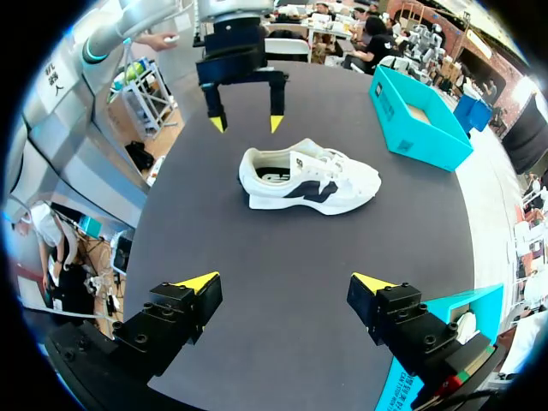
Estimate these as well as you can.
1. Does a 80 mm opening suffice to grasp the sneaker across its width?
no
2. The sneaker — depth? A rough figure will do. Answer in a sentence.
The z-distance from the camera to the sneaker is 293 mm.
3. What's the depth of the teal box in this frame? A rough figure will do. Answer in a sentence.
The range from the camera to the teal box is 321 mm.
